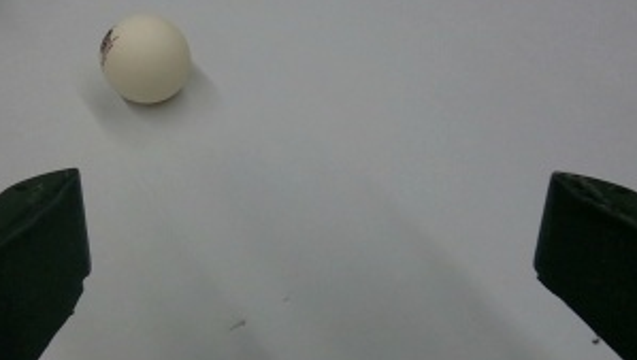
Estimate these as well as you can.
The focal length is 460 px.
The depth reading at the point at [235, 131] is 0.209 metres.
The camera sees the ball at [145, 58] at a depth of 0.185 metres.
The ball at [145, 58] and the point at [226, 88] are 0.048 metres apart.
